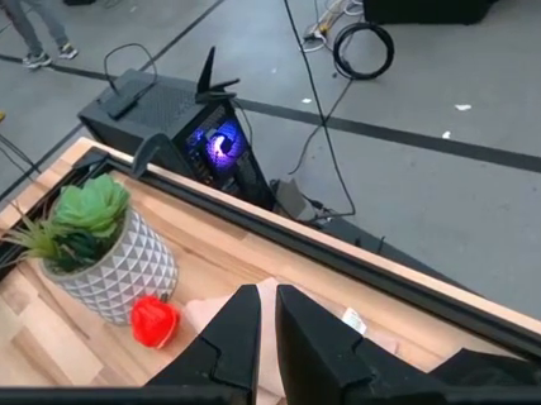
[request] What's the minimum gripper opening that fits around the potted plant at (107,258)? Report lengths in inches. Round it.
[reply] 5 inches
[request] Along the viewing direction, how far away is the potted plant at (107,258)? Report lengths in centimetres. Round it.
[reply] 46 centimetres
